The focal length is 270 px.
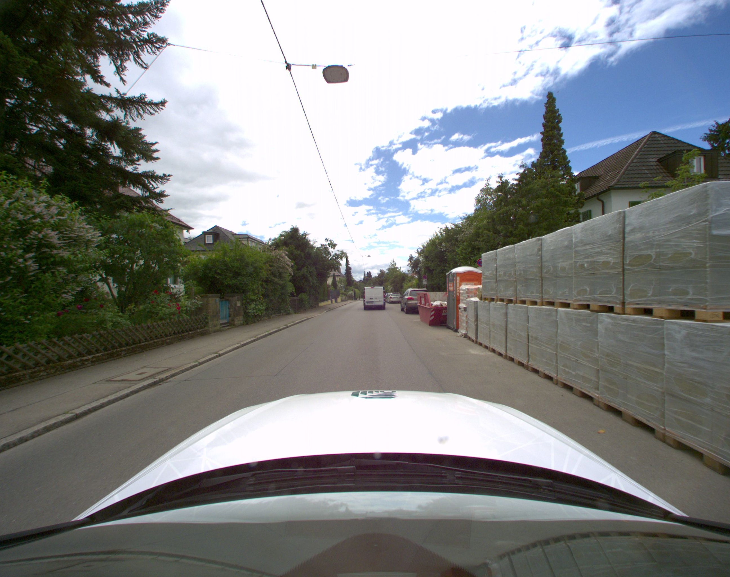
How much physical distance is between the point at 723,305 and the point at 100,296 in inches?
463

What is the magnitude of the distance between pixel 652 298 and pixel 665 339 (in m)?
0.43

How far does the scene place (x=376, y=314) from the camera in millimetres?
17912

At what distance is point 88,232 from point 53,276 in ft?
4.19

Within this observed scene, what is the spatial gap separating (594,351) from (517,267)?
2.30m

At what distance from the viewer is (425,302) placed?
475 inches

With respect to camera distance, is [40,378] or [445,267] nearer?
[40,378]

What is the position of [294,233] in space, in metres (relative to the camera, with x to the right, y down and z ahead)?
(-6.83, -4.71, 24.68)

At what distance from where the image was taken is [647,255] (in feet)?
9.41

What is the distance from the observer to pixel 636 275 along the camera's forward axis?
302 cm

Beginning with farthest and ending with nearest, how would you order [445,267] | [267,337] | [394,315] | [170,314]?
[445,267], [394,315], [267,337], [170,314]

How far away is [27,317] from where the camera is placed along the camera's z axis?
4924 mm

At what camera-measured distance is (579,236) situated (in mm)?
3869

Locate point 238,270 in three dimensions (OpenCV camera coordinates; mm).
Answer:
(-5714, -688, 11908)

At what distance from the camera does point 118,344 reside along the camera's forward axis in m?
6.43

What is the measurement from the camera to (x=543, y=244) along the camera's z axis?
4.65 meters

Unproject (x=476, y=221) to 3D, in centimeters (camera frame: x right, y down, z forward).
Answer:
(635, -382, 1626)

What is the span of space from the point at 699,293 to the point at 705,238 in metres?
0.48

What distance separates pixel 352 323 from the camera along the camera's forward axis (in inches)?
504

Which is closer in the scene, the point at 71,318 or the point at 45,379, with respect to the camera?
the point at 45,379

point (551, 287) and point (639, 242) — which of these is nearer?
point (639, 242)

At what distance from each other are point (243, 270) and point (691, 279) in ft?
42.0

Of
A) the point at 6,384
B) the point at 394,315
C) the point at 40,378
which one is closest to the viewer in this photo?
the point at 6,384
